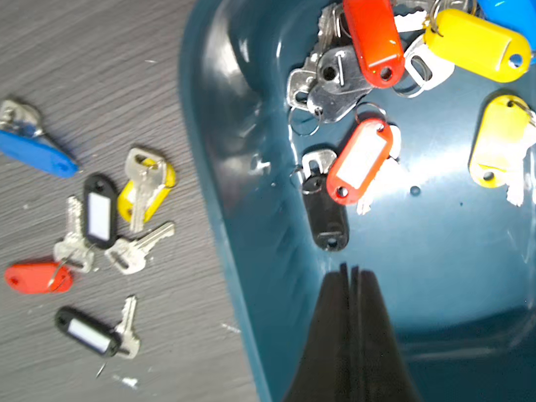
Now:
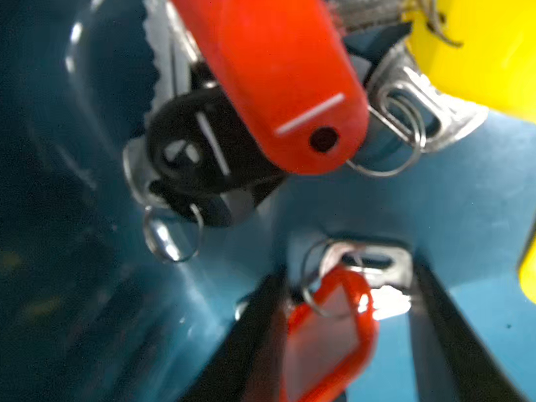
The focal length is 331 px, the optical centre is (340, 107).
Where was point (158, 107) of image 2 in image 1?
[318, 55]
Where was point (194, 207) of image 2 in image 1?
[320, 107]
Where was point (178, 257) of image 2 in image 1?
[293, 139]
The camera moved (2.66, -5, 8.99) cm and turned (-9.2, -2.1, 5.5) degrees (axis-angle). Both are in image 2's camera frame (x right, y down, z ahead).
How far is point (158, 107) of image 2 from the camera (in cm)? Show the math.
Match in image 1: (318, 55)
Lens distortion: small
Without the rotation = (318, 55) rotated by (9.2, 2.1, -5.5) degrees = (322, 1)
Disparity in x = 322 - 158 = 164 px
Pixels from centre = 322 - 340 = -18 px
Depth = (focal length * move right - pixels from centre * move ahead) / disparity = (331 * 2.66 - (-18) * 8.99) / 164 = (880.46 - (-161.82)) / 164 = 1042.28 / 164 = 6.4 cm
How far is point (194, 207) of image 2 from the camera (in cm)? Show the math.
Match in image 1: (320, 107)
Lens distortion: small, but non-square pixels can throw off triangulation
Depth ~ 7.6 cm
